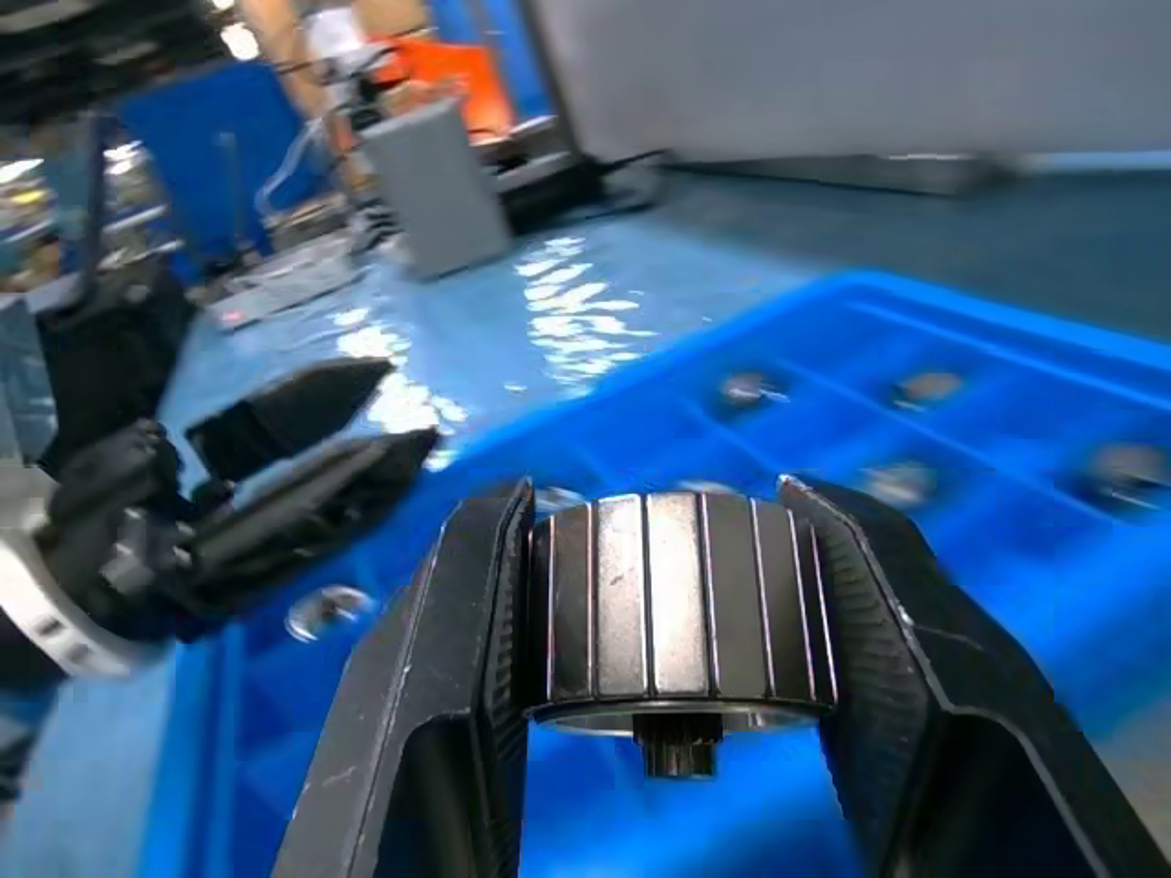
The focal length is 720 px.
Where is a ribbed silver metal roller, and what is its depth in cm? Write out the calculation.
Pixel: (681, 626)
Edges: (531, 634), (827, 634)
Size in the image = 827 - 531 = 296 px
True size ≈ 3.2 cm
Depth = focal length · true size / size in the image = 720 · 3.2 / 296 = 7.8 cm
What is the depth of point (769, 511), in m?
0.081
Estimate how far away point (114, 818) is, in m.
0.278
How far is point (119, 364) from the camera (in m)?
0.958
